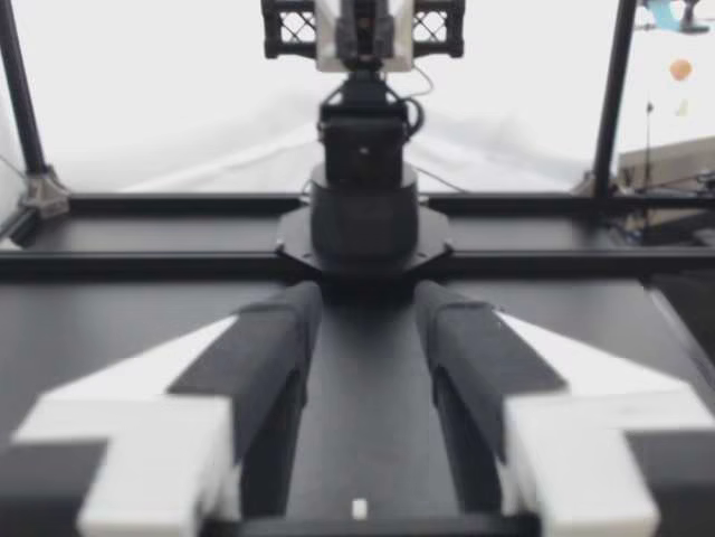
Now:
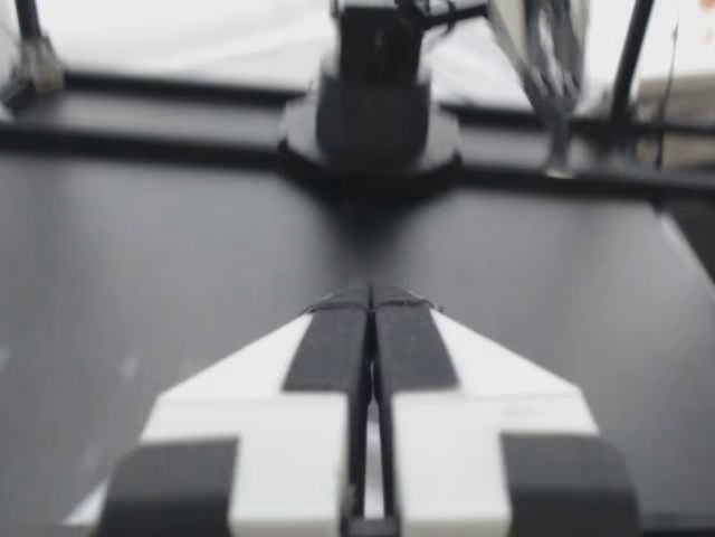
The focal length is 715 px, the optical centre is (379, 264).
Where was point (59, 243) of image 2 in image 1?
[70, 370]
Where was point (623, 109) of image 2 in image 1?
[606, 185]
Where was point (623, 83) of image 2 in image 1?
[603, 160]
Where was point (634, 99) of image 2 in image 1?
[614, 174]
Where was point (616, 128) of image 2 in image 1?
[600, 207]
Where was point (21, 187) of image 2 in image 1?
[32, 316]
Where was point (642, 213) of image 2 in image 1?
[632, 289]
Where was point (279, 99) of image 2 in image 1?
[275, 208]
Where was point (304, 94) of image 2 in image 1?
[298, 202]
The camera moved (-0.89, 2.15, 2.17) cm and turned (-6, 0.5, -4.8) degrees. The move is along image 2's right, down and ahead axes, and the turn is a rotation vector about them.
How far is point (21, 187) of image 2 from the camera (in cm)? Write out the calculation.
Match in image 1: (32, 316)
Lens distortion: small
Corrected for the turn = (32, 316) rotated by (6, -0.5, 4.8) degrees = (24, 212)
Parallax in y = 212 − 187 = 25 px
Pixels from centre = 212 − 264 = -52 px
Depth = (focal length × move down − pixels from centre × move ahead) ÷ parallax = (715 × 2.15 − (-52) × 2.17) ÷ 25 = (1537.25 − (-112.84)) ÷ 25 = 1650.09 ÷ 25 = 66.0 cm
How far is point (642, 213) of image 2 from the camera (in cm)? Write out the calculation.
Match in image 1: (632, 289)
Lens distortion: small
Corrected for the turn = (632, 289) rotated by (6, -0.5, 4.8) degrees = (625, 235)
Parallax in y = 235 − 213 = 22 px
Pixels from centre = 235 − 264 = -29 px
Depth = (focal length × move down − pixels from centre × move ahead) ÷ parallax = (715 × 2.15 − (-29) × 2.17) ÷ 22 = (1537.25 − (-62.93)) ÷ 22 = 1600.18 ÷ 22 = 72.7 cm
